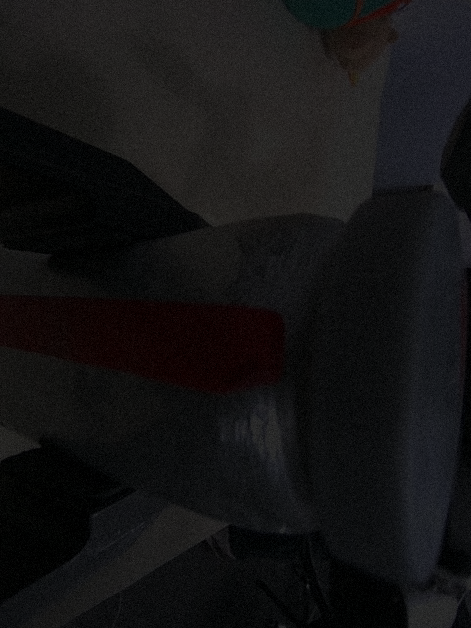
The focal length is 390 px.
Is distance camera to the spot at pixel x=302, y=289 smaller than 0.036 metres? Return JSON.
{"answer": false}
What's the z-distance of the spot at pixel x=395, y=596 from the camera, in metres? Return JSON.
{"answer_m": 0.227}
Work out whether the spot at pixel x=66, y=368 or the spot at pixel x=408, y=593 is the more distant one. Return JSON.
{"answer": "spot at pixel x=408, y=593"}
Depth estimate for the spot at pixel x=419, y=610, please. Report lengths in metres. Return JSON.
{"answer_m": 0.220}
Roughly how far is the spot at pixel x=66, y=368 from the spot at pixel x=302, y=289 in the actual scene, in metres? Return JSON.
{"answer_m": 0.038}
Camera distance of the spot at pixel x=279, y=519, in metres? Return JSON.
{"answer_m": 0.057}
